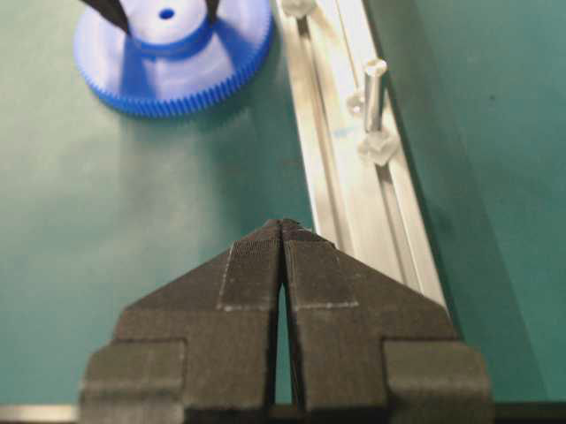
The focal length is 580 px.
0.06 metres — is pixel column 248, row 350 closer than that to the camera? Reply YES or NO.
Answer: NO
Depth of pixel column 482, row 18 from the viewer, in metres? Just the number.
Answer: 0.413
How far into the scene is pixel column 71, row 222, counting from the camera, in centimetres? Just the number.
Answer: 37.4
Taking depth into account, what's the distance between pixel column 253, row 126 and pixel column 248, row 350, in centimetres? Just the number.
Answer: 31.3
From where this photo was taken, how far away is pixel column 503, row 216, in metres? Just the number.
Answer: 0.341
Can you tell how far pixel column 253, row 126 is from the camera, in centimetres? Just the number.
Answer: 39.1
